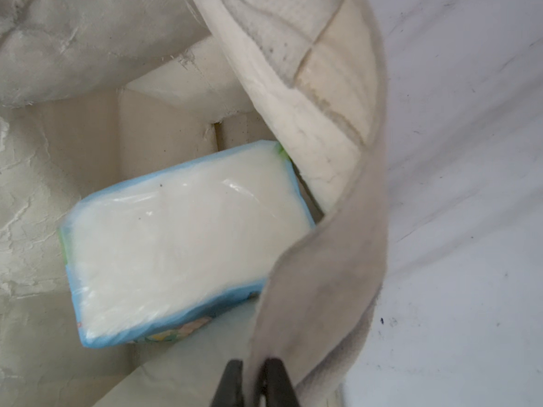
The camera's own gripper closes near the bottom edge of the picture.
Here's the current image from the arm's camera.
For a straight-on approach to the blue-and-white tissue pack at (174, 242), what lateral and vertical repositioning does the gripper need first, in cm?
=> 3.7 centimeters to the left and 0.9 centimeters up
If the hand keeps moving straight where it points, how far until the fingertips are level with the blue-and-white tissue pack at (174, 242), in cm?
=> ~5.6 centimeters
